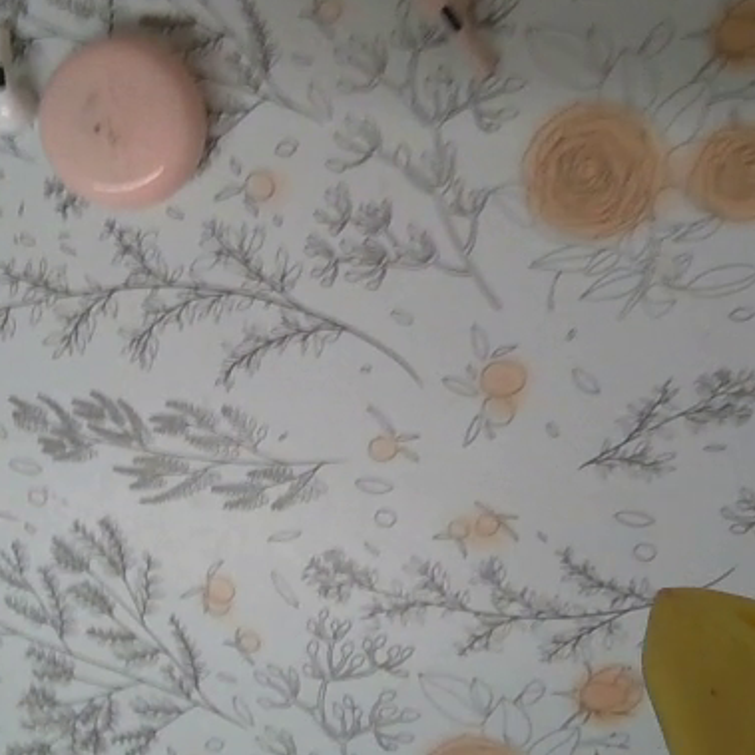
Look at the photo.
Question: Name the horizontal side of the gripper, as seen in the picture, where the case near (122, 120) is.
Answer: left

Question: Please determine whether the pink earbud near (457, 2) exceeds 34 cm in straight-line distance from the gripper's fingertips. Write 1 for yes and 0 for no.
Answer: 0

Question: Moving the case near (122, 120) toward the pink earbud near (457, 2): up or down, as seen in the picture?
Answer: up

